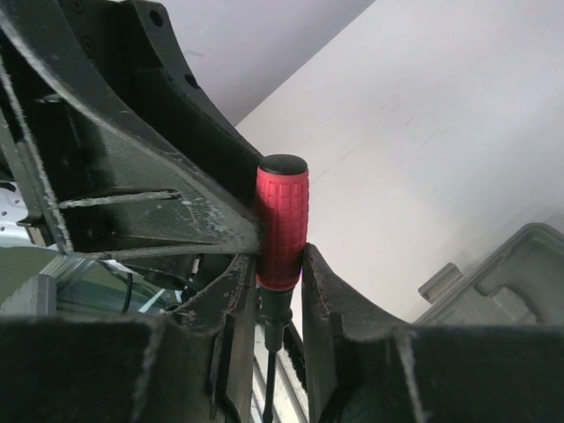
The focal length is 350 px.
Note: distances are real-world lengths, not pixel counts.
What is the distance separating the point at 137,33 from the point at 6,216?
13.98 inches

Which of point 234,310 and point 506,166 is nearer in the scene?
point 234,310

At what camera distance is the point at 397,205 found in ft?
1.316

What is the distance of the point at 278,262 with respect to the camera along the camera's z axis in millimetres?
136

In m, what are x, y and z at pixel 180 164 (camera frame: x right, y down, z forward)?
(-0.036, -0.016, 0.118)

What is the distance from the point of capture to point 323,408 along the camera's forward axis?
0.069 metres

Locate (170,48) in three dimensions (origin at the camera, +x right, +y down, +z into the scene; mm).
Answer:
(-53, -76, 160)

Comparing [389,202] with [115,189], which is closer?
[115,189]

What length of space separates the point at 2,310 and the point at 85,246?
29.74 inches

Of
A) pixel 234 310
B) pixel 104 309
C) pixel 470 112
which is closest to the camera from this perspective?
pixel 234 310

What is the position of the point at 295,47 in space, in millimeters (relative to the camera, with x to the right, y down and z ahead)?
(20, -310, 646)

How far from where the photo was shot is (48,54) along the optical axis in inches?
4.10

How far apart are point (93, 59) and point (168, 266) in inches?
10.06

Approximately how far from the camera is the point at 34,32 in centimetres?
10.2

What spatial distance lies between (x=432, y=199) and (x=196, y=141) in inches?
11.98

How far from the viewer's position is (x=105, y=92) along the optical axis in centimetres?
11.8

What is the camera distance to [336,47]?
22.83 inches

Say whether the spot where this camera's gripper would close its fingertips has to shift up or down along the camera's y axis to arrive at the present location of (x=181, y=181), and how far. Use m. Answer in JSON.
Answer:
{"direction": "up", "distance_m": 0.027}

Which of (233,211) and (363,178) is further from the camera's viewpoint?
(363,178)

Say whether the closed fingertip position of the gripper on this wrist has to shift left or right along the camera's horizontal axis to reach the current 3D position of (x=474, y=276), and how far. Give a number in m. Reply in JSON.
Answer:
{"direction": "right", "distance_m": 0.178}

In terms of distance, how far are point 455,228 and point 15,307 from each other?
79.0cm

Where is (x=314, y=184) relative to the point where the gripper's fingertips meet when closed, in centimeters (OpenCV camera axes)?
(4.3, -5.4, 33.0)

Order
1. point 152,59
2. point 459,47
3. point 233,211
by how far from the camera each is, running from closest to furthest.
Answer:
1. point 233,211
2. point 152,59
3. point 459,47

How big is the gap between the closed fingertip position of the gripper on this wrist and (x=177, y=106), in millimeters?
80

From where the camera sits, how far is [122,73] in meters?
0.154

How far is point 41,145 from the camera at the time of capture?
0.401ft

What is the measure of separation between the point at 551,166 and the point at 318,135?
0.286 metres
